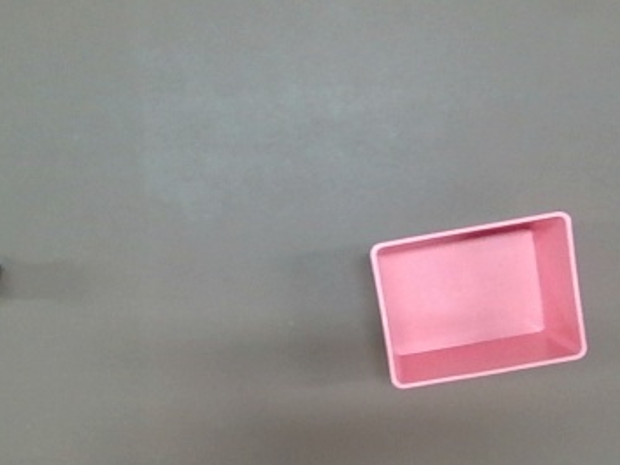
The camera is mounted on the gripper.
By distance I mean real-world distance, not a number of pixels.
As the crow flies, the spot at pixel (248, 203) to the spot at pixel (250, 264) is 0.05 m.
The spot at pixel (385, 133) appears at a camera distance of 0.55 m.
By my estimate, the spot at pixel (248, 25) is 0.56 m from the camera.
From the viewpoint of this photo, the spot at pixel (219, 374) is 0.56 m away.
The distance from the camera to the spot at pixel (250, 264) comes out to 0.56 m.
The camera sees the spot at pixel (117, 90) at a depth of 0.56 m.
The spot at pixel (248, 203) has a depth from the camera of 0.56 m.
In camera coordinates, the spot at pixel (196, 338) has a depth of 0.56 m.
